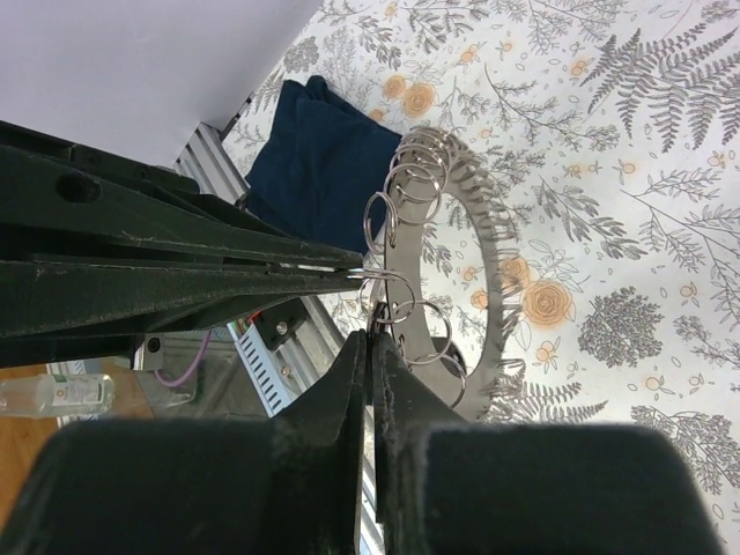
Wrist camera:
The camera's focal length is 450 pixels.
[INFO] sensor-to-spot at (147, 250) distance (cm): 12.5
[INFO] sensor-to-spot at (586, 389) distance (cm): 35.5
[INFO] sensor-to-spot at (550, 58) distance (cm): 41.6
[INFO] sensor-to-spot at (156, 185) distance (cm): 16.0
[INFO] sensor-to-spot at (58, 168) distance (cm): 11.5
